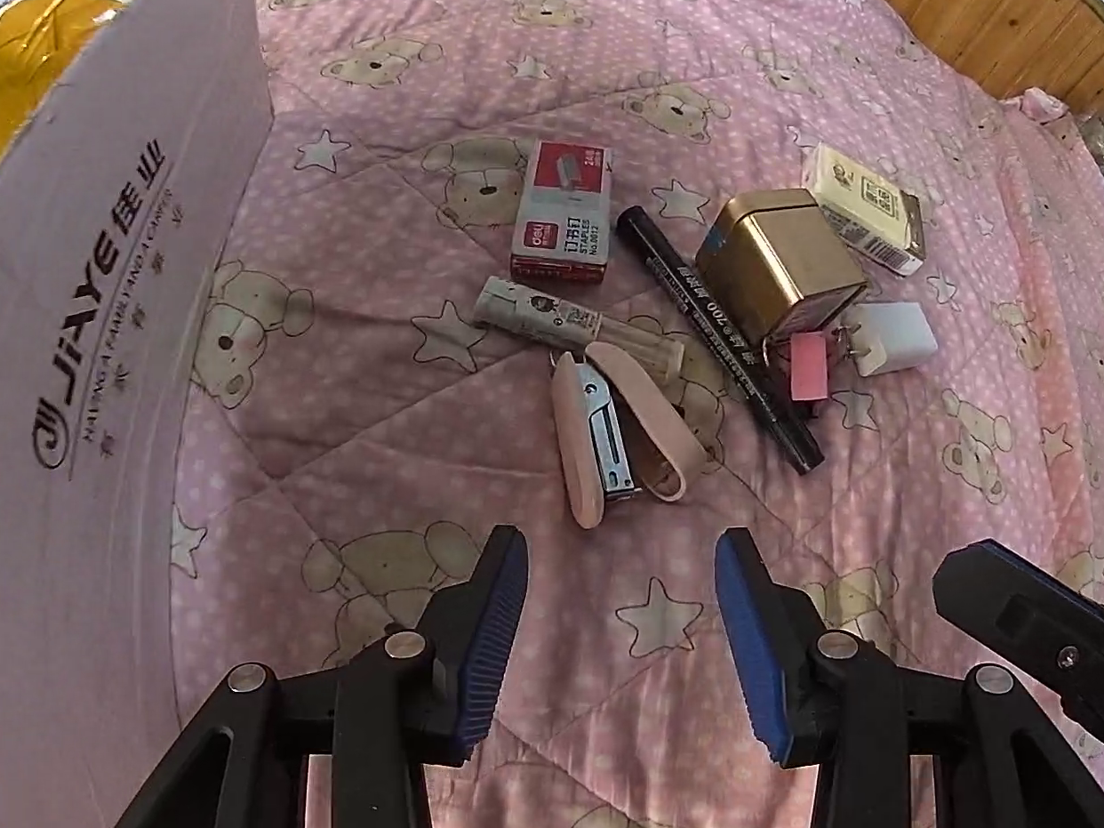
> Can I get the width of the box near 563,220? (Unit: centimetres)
4
